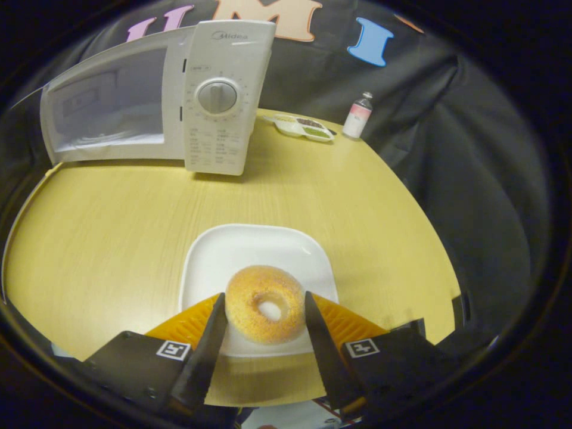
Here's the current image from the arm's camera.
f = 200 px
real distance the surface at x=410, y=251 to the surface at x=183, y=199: 36.7 centimetres
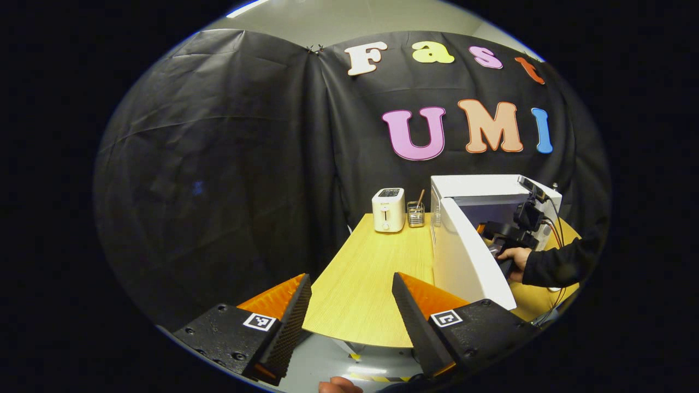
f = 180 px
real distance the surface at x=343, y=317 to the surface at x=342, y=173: 80.0 centimetres
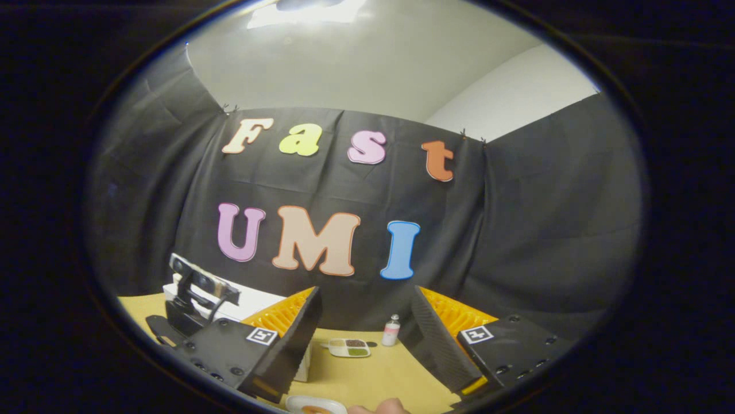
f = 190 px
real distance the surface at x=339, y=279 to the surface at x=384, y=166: 67.1 centimetres
